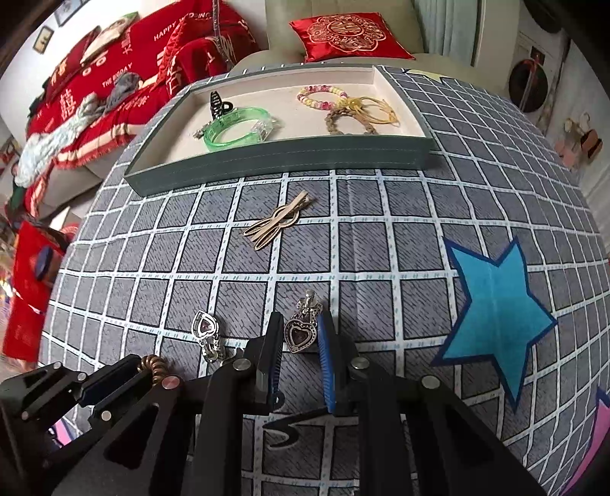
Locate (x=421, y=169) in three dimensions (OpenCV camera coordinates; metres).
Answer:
(0.109, -0.081, 0.178)

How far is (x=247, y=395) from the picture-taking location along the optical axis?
0.069 m

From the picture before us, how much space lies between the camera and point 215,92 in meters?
0.229

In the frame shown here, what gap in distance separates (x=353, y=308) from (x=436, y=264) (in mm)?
66

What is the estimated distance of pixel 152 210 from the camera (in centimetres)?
19.9

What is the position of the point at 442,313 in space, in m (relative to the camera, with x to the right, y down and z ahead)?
(0.091, 0.033, 0.125)

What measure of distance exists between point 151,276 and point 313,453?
17.2cm

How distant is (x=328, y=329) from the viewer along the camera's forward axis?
10.5 cm

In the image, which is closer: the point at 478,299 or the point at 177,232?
the point at 478,299

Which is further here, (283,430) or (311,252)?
(311,252)

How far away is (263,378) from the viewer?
0.074 m

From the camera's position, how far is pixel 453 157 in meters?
0.184

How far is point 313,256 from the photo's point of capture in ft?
0.504

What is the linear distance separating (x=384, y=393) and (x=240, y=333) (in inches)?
3.83

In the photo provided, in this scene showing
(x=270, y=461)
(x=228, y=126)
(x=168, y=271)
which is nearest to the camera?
(x=270, y=461)

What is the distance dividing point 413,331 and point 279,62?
82.2 cm

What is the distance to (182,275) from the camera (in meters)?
0.160

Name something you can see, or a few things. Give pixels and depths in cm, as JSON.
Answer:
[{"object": "heart earring", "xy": [302, 334], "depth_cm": 12.7}]
